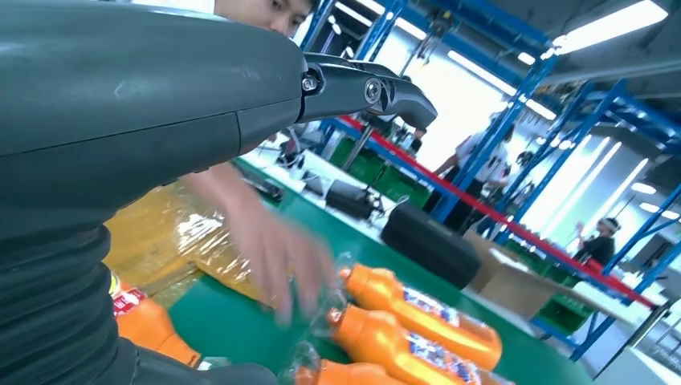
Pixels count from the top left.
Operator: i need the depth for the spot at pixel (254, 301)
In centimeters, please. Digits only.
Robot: 46
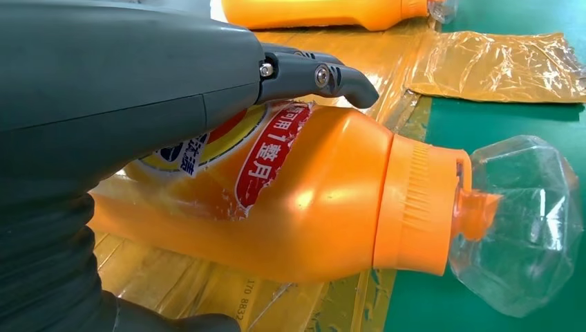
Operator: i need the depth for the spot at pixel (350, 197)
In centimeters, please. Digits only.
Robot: 10
